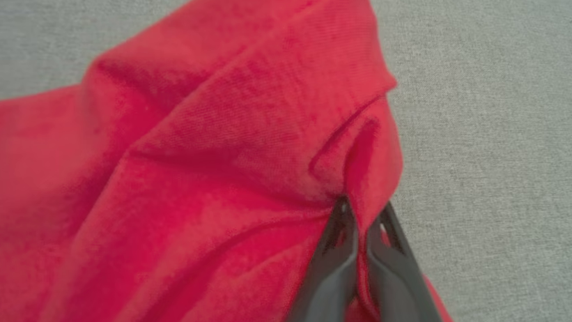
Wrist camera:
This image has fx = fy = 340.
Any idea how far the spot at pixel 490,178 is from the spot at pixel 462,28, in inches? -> Approx. 4.3in.
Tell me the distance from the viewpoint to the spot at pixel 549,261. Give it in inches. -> Approx. 5.9in.
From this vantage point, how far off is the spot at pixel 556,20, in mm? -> Approx. 234mm.
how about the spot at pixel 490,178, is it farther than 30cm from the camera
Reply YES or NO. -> NO.
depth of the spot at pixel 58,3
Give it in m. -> Approx. 0.197m.
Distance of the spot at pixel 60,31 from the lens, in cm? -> Approx. 18.8cm.
